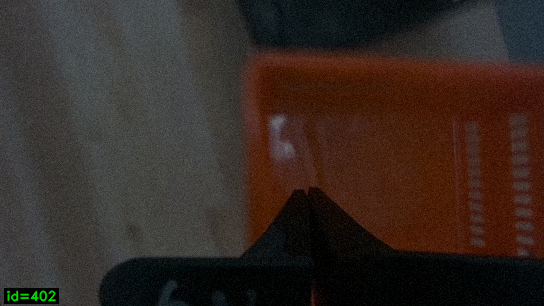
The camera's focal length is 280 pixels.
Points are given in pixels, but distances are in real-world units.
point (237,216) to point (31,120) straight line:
16.7 centimeters
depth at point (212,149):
21.4 centimeters
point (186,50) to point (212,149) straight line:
8.1 centimeters
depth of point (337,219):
7.7 centimeters
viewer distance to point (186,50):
21.6 centimeters
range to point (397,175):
21.3 centimeters
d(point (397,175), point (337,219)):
15.6 centimeters
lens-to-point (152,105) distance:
21.1 centimeters
